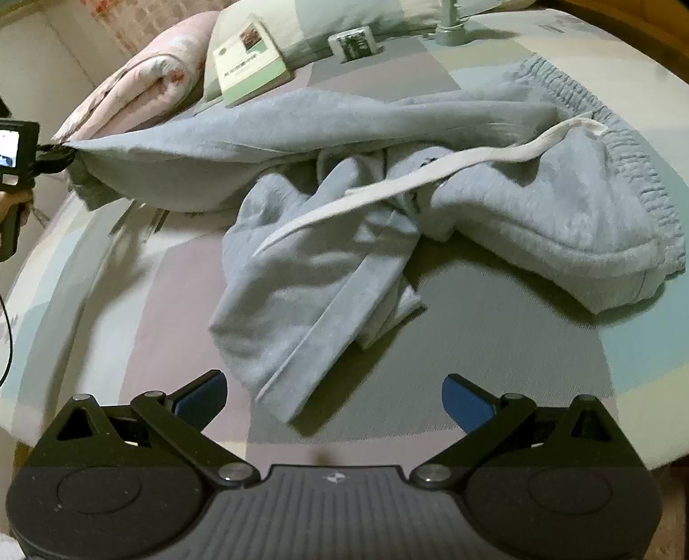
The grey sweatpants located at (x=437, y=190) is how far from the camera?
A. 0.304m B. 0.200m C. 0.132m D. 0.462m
B
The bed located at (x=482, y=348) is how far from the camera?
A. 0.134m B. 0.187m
B
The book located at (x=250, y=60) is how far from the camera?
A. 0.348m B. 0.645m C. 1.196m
B
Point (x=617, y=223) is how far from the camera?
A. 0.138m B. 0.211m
A
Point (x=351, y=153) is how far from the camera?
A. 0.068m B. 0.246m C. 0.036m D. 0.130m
B
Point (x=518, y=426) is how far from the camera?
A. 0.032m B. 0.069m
B
